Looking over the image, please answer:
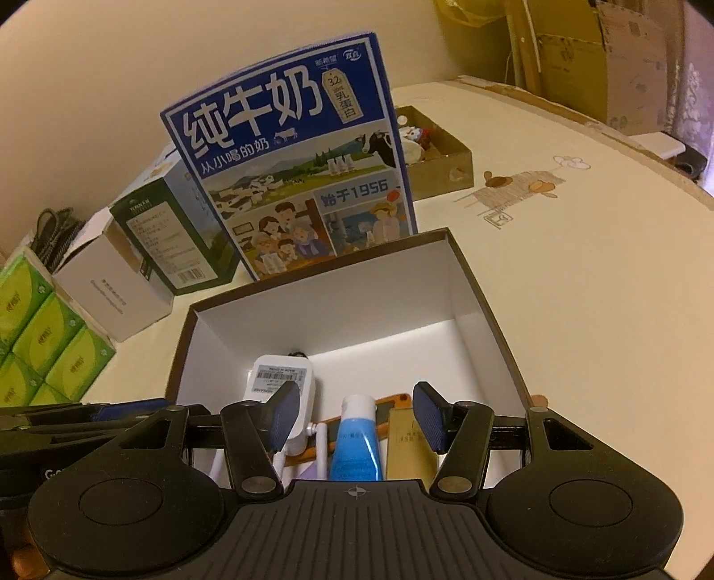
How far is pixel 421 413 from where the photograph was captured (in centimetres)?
12.5

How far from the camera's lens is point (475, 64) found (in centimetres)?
97.8

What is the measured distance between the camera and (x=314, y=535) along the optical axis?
0.146ft

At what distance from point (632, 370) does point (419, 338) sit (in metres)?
0.24

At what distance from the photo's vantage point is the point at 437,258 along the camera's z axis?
28.3 centimetres

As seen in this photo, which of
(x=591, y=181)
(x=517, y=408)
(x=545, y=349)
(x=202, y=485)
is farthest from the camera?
(x=591, y=181)

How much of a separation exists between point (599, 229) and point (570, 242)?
6.7 centimetres

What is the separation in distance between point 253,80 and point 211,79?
33.17 inches

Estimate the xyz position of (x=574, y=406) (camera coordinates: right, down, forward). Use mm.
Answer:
(202, 89, 250)

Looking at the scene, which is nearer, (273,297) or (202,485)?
(202,485)

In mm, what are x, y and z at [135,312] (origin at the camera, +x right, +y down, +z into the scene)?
(-363, 4, 467)

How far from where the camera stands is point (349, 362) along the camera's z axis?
345mm

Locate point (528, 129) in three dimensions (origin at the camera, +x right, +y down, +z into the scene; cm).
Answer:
(39.8, -41.5, 61.1)

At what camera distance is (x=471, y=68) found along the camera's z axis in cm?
99.1

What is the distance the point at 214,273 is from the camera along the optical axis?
48.6 centimetres

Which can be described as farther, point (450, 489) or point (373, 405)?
point (373, 405)

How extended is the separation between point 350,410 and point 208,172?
0.28 meters

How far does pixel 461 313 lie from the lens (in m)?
0.30

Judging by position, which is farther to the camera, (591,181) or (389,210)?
(591,181)

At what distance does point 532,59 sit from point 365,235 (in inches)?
34.64

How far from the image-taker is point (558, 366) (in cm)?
28.0

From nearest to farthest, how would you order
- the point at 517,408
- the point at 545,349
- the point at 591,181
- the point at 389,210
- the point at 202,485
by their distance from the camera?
the point at 202,485 < the point at 517,408 < the point at 545,349 < the point at 389,210 < the point at 591,181

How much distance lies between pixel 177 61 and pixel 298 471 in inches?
45.12
